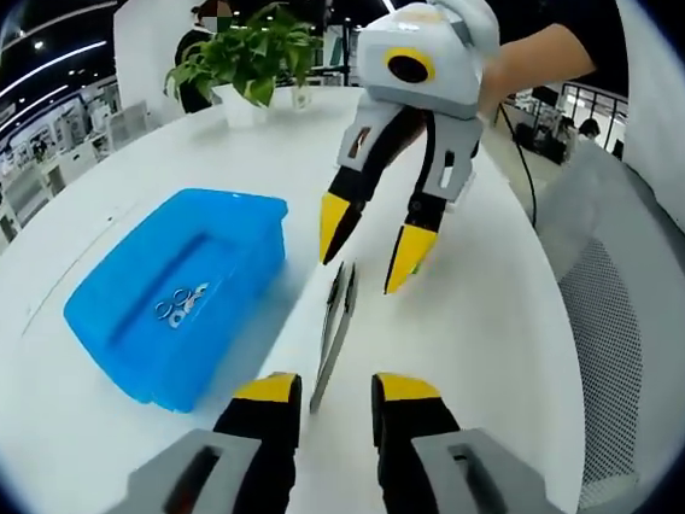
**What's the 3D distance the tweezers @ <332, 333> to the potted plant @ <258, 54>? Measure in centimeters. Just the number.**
57.4

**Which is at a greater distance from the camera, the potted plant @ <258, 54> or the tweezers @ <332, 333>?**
potted plant

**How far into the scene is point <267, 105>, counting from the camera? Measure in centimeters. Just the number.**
50.0

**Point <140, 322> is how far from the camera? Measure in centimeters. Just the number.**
15.1

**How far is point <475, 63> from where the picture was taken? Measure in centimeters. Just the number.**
9.8

